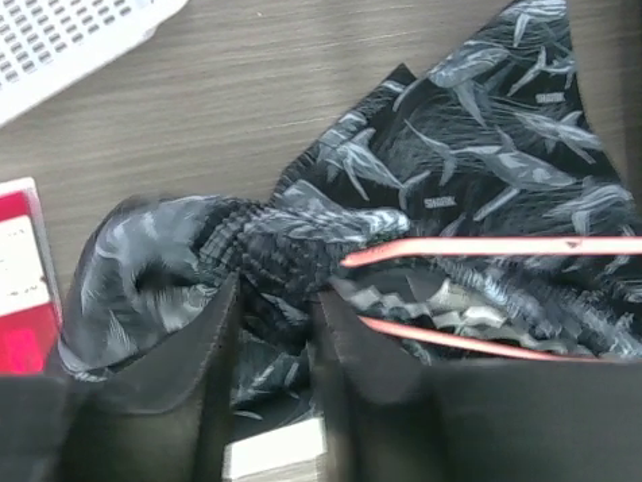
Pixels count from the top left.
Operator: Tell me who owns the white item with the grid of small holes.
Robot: I can't tell from the photo who owns it.
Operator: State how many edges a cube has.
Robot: Twelve edges
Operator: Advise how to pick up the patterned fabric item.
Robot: Pinch a fold and lift gently.
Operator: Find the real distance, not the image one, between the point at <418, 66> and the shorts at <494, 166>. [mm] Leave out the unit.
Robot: 115
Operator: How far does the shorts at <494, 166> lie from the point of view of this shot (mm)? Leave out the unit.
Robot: 477
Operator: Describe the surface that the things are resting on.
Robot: They are on a flat, grey-brown surface with a wood-grain look.
